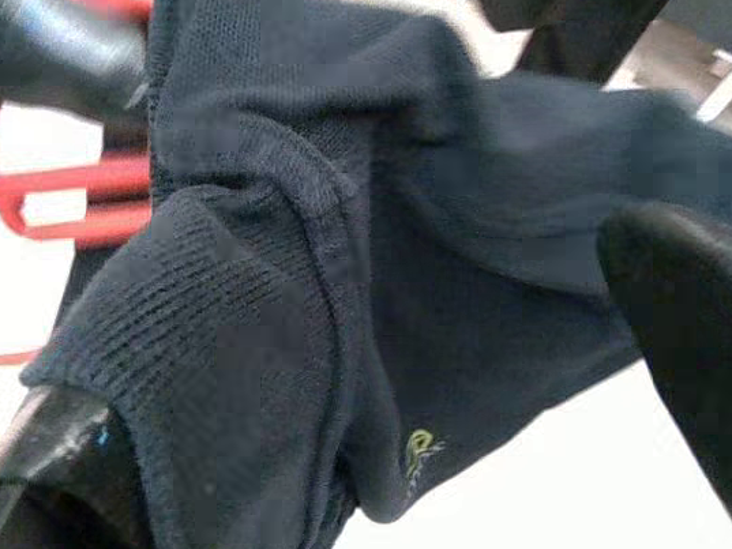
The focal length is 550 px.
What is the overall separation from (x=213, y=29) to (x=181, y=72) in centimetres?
1.0

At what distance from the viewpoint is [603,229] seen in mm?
108

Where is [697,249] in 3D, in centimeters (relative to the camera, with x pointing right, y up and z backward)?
(4.5, 0.3, -7.7)

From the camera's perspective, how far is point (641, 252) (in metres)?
0.09

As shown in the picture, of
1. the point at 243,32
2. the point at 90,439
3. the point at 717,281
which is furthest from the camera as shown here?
the point at 243,32

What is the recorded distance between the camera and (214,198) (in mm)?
76

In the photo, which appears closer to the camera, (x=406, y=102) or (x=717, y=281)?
(x=717, y=281)

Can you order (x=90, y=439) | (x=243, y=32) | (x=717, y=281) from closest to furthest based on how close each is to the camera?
(x=90, y=439) → (x=717, y=281) → (x=243, y=32)

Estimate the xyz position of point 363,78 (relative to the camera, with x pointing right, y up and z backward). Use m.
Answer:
(-0.001, 0.035, -0.096)

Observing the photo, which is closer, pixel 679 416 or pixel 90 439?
pixel 90 439

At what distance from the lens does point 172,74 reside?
92mm

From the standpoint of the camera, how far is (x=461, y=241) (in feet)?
0.40

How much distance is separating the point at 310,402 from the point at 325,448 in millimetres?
14

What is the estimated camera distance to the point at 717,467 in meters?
0.08

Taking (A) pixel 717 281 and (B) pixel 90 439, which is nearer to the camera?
(B) pixel 90 439

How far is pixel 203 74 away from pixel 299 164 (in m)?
0.03

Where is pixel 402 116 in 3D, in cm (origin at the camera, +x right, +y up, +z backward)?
(0.7, 3.1, -10.8)

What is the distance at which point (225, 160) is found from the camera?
0.267 feet

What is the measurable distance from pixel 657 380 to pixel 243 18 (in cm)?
9.0

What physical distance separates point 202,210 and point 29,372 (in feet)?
0.09

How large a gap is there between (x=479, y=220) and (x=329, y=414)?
54mm

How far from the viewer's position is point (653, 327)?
86 mm

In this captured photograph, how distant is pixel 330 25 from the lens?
0.10 m
